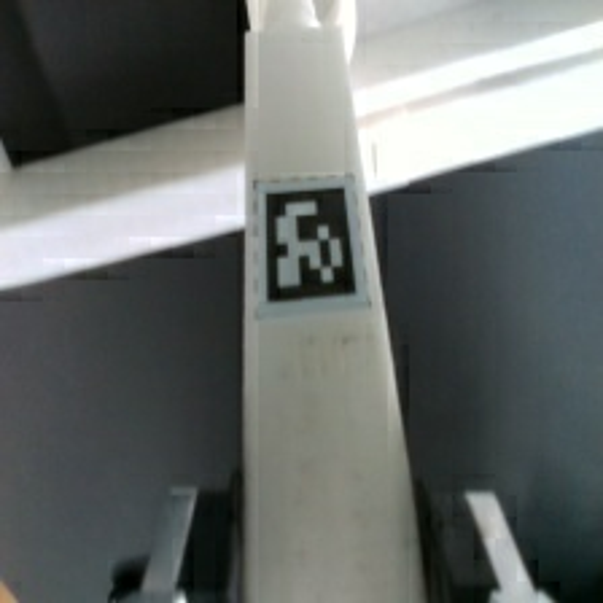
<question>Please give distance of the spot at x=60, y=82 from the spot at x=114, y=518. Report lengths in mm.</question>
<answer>The segment joining the spot at x=60, y=82 and the spot at x=114, y=518 has a length of 235 mm.</answer>
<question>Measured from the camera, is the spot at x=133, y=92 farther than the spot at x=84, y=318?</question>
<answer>no</answer>
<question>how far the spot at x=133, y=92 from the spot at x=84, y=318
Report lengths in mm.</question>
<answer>The actual distance between the spot at x=133, y=92 and the spot at x=84, y=318 is close to 105 mm.</answer>
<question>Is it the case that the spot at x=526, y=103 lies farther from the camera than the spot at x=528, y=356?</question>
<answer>no</answer>
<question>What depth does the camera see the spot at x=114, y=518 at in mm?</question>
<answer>In this image, the depth of the spot at x=114, y=518 is roughly 368 mm.</answer>
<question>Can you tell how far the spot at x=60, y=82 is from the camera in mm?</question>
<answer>In this image, the depth of the spot at x=60, y=82 is roughly 208 mm.</answer>
